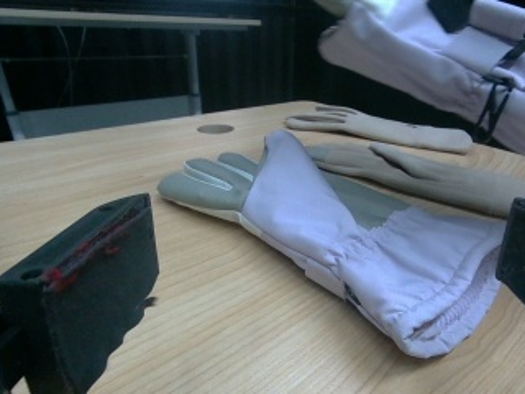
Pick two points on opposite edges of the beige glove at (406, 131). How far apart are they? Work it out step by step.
Real size ~ 23.7 cm
Edge pixels: (297, 115), (472, 141)
Size in pixels = sqrt((472 - 297)**2 + (141 - 115)**2) = 177 px
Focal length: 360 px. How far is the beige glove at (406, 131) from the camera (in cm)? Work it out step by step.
Depth = focal length * real size / size in pixels = 360 * 23.7 / 177 = 48.2 cm
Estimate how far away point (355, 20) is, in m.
0.201
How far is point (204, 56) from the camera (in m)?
1.317
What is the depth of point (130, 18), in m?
0.992
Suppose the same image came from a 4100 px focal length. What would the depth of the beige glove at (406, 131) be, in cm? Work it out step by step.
Depth = focal length * real size / size in pixels = 4100 * 23.7 / 177 = 549.0 cm
